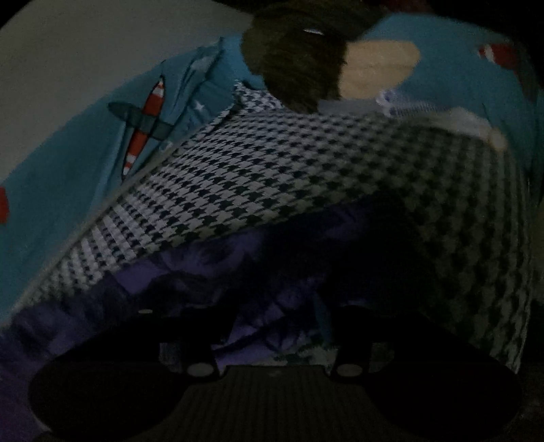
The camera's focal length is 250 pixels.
[request] If you stretched a string from point (107, 153) straight to point (449, 60), how long would it be (cm)?
[reply] 52.8 centimetres
[request] Depth estimate for point (241, 221), please. Use cm.
[reply] 23.4 centimetres
[request] Looking at this photo, what's the depth of point (187, 283) (cm)?
[reply] 18.6 centimetres
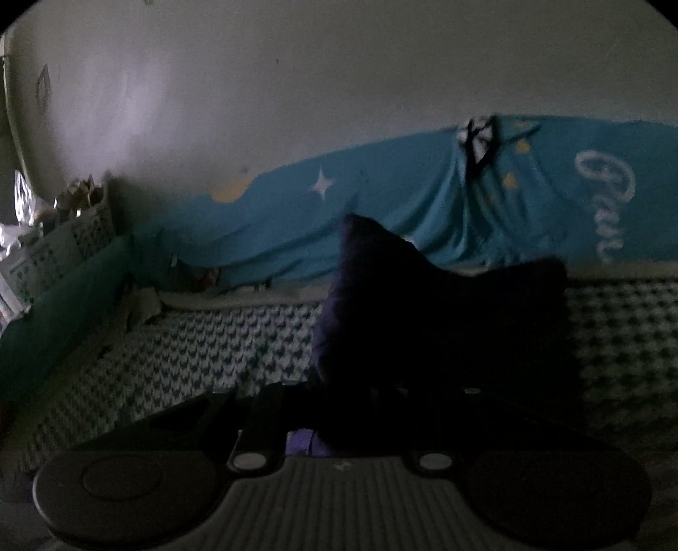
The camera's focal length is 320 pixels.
[request] If you stretched a string from point (506, 86) straight to point (527, 151), how long would it be (cm)?
[reply] 11.7 centimetres
[request] Depth estimate for point (561, 201), please. Use cm.
[reply] 27.3 centimetres
[request] Looking at this photo, what's the depth of point (506, 86) (cm)?
[reply] 30.2 centimetres
